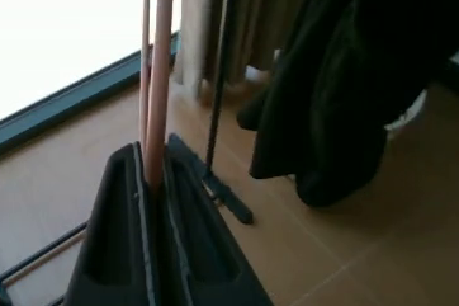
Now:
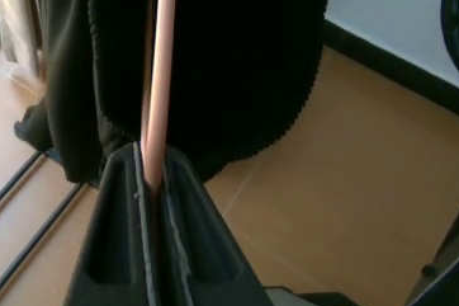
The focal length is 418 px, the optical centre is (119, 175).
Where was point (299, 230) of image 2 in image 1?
[435, 302]
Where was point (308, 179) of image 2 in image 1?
out of view
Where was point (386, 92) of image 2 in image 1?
out of view
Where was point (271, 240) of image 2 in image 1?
[398, 302]
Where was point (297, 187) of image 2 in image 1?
[443, 258]
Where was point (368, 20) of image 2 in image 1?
out of view
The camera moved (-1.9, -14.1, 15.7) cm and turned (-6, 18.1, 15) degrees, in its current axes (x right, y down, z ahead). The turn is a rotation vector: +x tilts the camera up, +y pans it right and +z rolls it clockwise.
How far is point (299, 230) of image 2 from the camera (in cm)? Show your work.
Match in image 1: (435, 302)
Lens distortion: small
Without the rotation = (435, 302) rotated by (6, -18.1, -15) degrees = (273, 184)
Disparity in y = 184 - 230 = -46 px
Pixels from centre = 184 - 175 = 9 px
Depth = (focal length * move down - pixels from centre * move ahead) / disparity = (418 * (-14.1) - 9 * 15.7) / (-46) = (-5893.8 - 141.3) / (-46) = -6035.1 / (-46) = 131.2 cm
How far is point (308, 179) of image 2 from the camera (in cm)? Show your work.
Match in image 1: out of view, so can't triangulate
Depth ≈ 141.7 cm
